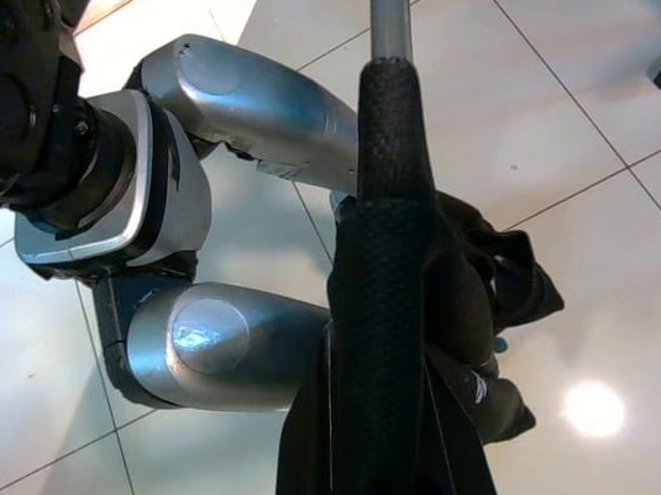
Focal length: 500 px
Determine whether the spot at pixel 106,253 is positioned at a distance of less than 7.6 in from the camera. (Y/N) N
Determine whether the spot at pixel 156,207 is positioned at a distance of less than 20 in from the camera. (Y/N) Y
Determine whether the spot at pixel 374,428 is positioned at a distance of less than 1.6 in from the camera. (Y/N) N
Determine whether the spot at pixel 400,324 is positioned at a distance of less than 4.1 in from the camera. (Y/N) Y
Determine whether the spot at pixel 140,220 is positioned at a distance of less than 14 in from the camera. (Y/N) Y
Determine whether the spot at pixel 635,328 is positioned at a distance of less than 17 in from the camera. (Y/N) N
